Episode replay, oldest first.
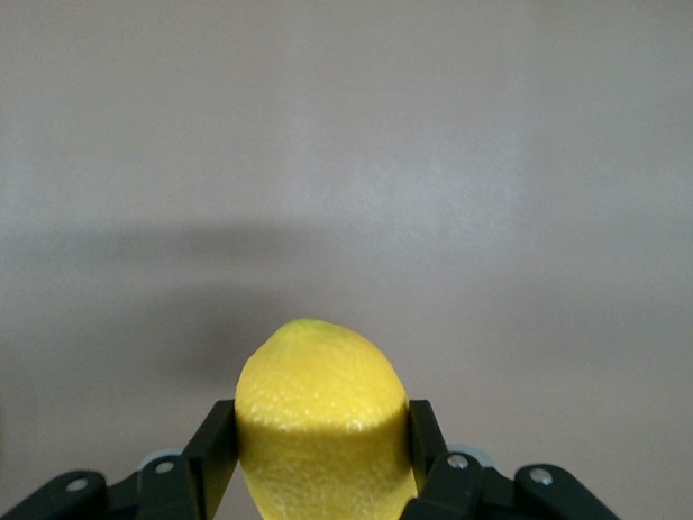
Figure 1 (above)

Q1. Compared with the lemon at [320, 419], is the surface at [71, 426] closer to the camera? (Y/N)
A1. N

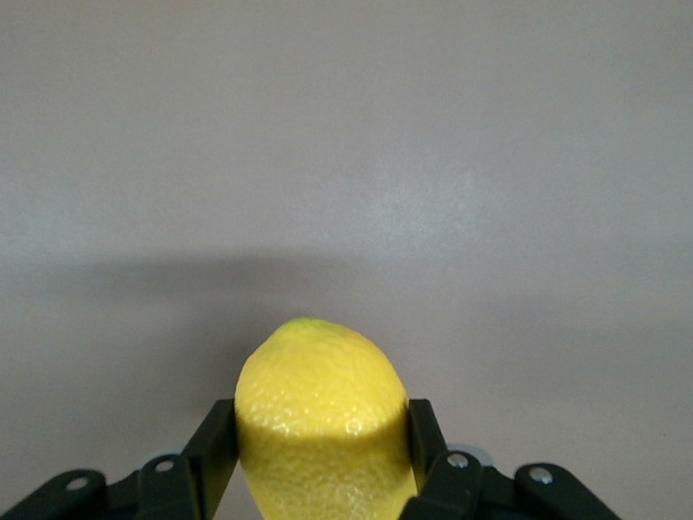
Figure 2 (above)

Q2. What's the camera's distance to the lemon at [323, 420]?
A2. 131 mm

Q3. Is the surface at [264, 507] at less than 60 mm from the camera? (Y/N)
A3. N

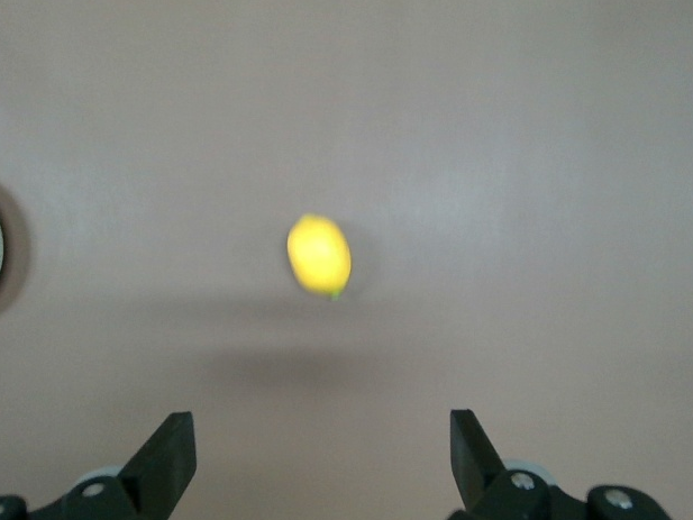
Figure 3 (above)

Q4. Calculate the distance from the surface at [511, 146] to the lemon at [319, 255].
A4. 248 mm

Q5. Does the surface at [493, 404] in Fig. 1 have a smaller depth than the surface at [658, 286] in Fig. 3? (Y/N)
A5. Y

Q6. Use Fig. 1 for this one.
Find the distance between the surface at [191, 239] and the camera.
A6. 352 mm

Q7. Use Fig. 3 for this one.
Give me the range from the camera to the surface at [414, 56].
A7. 490 mm

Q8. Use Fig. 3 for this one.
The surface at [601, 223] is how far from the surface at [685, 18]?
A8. 246 mm

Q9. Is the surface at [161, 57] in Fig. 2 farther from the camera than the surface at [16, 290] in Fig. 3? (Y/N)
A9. N

